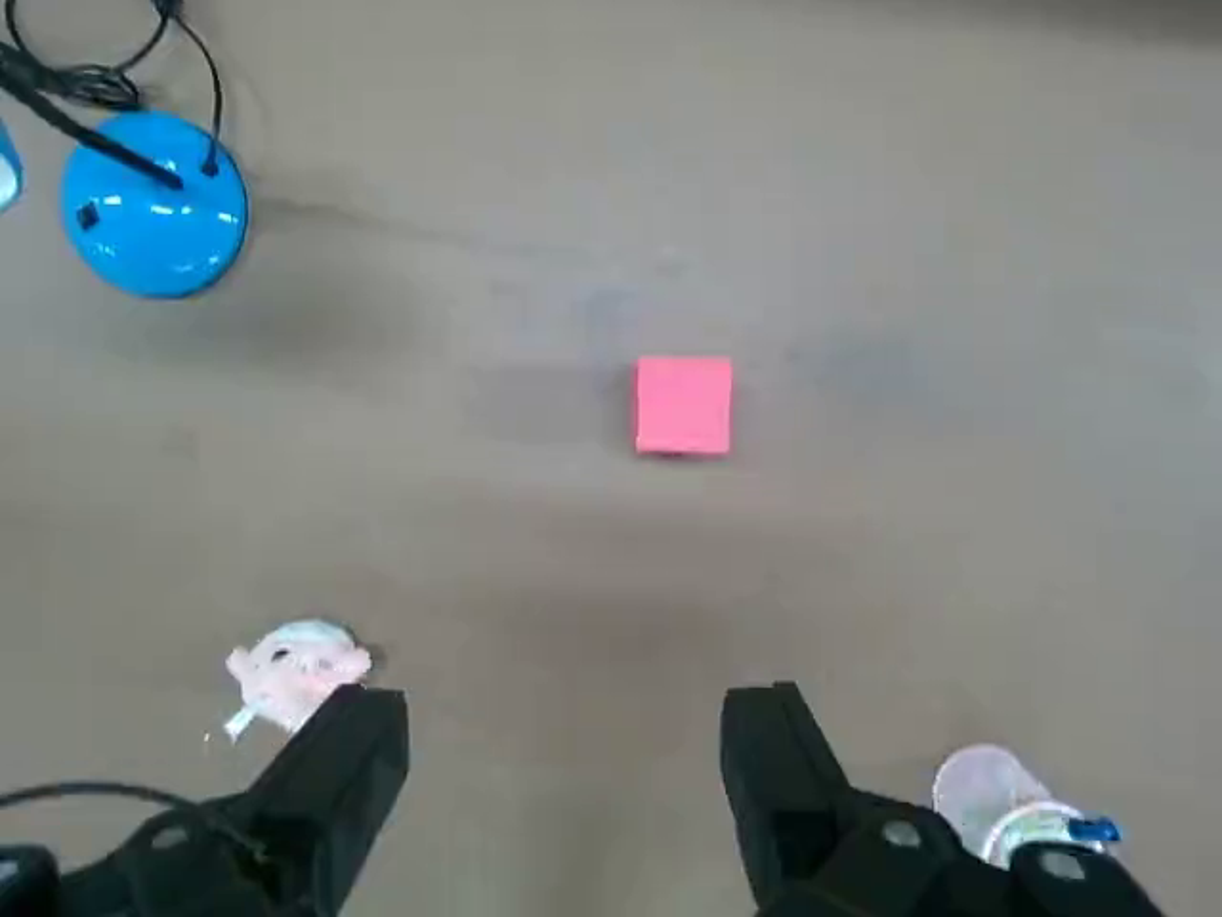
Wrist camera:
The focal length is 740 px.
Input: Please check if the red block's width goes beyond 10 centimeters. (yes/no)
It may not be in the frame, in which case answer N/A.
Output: no
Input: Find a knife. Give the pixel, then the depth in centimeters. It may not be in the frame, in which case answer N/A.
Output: N/A
